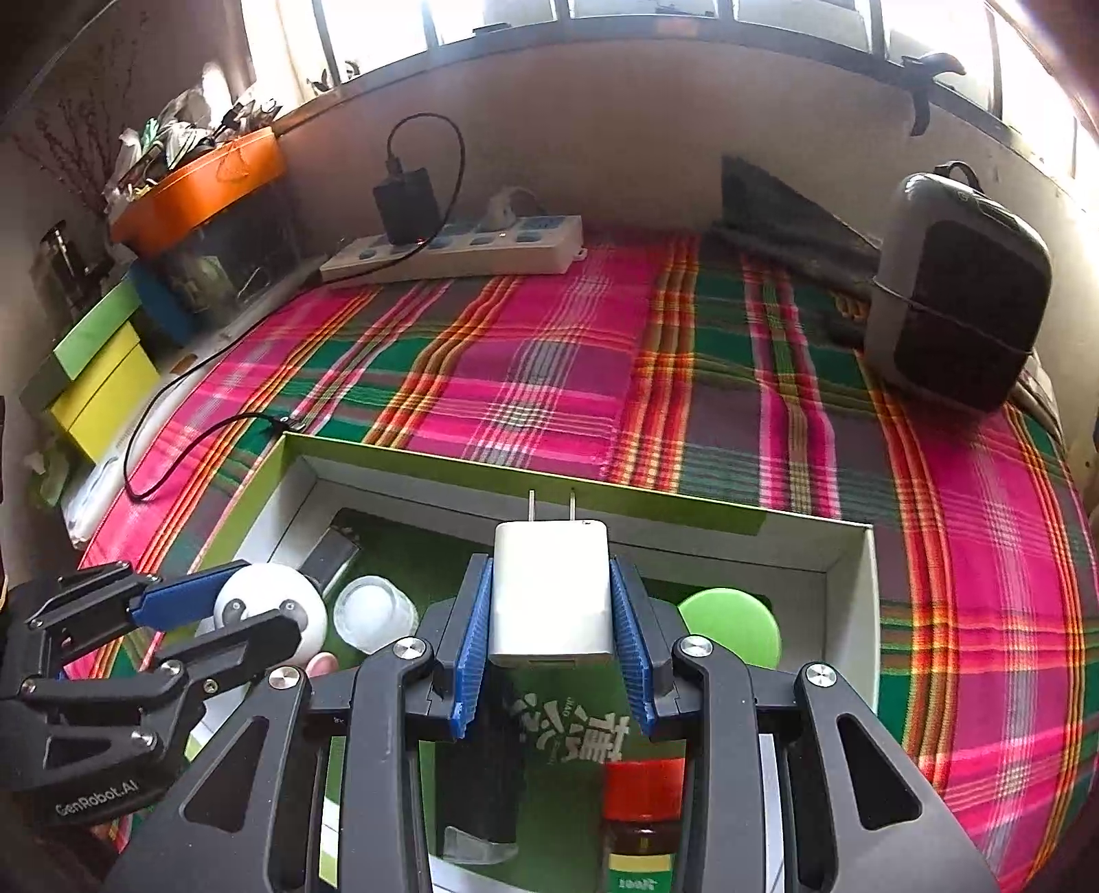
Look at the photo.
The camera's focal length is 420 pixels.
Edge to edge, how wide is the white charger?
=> About 3.2 cm, judging by the image.
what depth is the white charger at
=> Roughly 11.2 cm from the viewpoint.
